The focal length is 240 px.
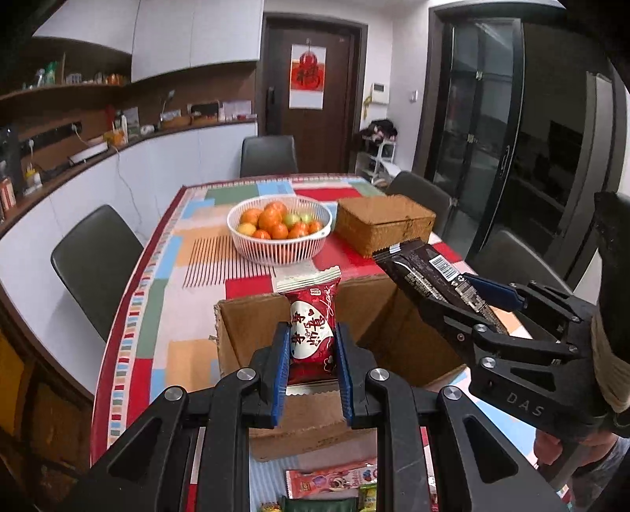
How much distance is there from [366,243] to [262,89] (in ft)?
6.40

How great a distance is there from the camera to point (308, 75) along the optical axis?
1.75 meters

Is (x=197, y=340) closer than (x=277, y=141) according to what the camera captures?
Yes

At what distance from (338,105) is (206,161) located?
139.1 cm

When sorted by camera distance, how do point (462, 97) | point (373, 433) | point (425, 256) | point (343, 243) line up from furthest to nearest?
point (462, 97) > point (343, 243) > point (373, 433) > point (425, 256)

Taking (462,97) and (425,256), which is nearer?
(425,256)

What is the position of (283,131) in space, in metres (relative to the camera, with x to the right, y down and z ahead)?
(-0.281, -1.313, 2.053)

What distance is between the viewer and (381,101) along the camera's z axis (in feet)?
6.16

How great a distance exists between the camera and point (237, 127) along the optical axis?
1537mm

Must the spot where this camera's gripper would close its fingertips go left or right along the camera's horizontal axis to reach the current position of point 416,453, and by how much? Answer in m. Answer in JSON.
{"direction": "right", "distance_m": 0.026}

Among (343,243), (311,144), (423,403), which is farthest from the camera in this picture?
(311,144)

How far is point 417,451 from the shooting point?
4.3 centimetres

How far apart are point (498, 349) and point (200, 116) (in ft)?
6.95

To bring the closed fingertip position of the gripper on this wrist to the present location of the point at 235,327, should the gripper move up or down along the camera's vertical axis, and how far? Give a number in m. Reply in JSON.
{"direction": "down", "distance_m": 0.032}

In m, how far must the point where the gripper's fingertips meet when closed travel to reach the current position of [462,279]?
0.11

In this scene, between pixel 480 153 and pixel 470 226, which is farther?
pixel 470 226

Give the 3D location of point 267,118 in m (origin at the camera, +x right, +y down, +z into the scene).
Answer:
(-0.425, -1.401, 1.936)

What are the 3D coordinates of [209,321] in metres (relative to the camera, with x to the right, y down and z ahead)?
(-0.184, 0.094, 0.399)

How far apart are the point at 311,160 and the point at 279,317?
2.36m

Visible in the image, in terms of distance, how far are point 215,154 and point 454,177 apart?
1.83 m

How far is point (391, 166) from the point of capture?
6.452 ft

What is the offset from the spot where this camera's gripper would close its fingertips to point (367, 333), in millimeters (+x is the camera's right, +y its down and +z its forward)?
(85, 65, 224)

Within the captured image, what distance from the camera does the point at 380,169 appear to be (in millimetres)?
1993

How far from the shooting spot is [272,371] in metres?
0.08

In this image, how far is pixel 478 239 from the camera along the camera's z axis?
136.5 cm

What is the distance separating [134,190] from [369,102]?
83.74 inches

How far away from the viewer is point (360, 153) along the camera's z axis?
2154 mm
